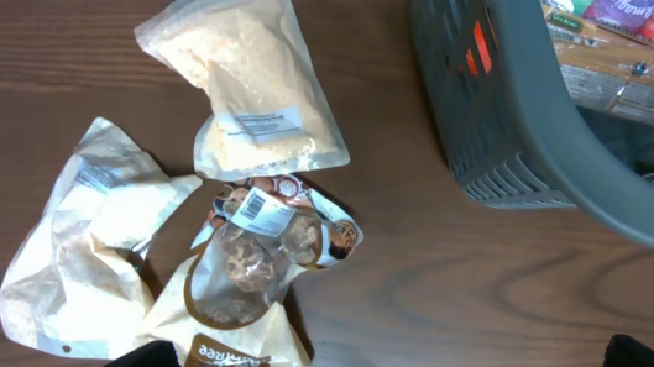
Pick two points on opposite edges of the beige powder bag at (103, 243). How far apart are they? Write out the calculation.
Real span ≈ 20.2 cm
Opposite edges: (49, 352), (148, 154)
Span in pixels = √((148 − 49)² + (352 − 154)²) = 221 px
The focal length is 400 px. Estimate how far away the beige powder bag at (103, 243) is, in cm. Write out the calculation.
Depth = focal length × real span / span in pixels = 400 × 20.2 / 221 = 36.6 cm
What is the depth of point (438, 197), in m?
0.406
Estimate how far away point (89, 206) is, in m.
0.347
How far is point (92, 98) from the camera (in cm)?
40.2
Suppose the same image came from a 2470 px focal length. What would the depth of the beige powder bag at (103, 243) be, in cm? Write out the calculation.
Depth = focal length × real span / span in pixels = 2470 × 20.2 / 221 = 225.8 cm
